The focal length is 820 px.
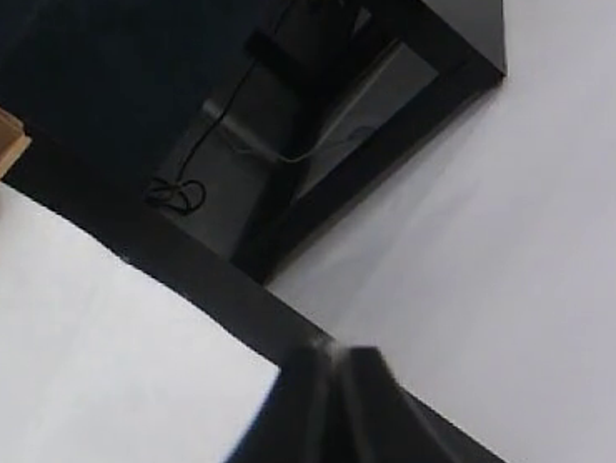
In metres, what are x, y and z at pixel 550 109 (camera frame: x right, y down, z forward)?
(0.322, -0.163, 1.071)

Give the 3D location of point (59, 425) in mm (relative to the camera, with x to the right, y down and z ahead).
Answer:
(-126, 98, 427)

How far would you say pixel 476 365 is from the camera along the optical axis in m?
0.86

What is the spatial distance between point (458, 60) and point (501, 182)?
0.944 ft

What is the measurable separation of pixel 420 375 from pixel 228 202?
0.95 meters

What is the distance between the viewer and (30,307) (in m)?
0.46

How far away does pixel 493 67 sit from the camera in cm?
125.6

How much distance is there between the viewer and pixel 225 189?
5.999 ft

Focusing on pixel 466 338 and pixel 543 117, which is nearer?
pixel 466 338

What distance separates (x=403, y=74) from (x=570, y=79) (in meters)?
0.57

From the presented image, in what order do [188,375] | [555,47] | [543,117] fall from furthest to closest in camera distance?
[555,47]
[543,117]
[188,375]

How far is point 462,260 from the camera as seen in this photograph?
40.30 inches

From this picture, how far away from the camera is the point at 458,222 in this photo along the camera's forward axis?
109.7 centimetres

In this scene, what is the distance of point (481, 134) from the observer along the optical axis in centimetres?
120.9

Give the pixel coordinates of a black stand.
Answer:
(412, 52)

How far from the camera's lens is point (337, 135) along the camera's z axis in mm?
1824

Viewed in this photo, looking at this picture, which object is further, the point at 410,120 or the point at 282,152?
the point at 282,152

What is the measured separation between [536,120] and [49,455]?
836 millimetres
